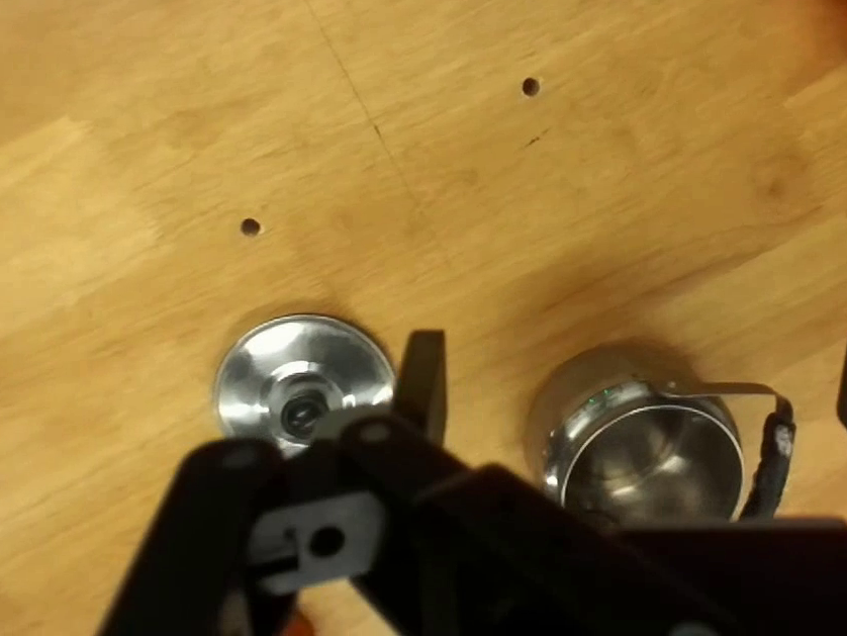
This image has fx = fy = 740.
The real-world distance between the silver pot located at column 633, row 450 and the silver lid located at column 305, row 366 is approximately 7.8 in.
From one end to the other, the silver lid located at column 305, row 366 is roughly 3.6 in.
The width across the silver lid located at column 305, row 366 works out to 2.3 in.
